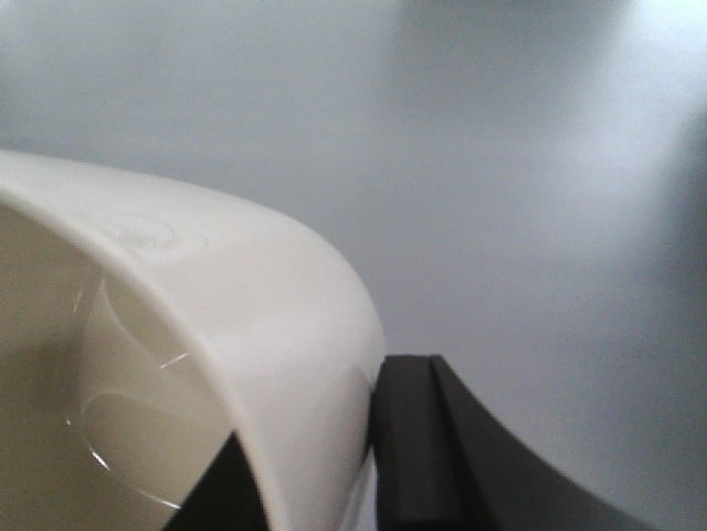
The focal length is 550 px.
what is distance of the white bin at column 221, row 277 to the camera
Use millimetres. Roughly 87 mm.
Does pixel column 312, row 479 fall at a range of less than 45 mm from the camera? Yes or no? No.
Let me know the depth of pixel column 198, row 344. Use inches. Roughly 2.8 in.
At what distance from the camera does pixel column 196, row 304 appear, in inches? Roughly 3.0 in.
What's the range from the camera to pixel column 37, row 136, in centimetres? Roughly 165.8 cm.
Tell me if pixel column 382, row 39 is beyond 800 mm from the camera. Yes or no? Yes.
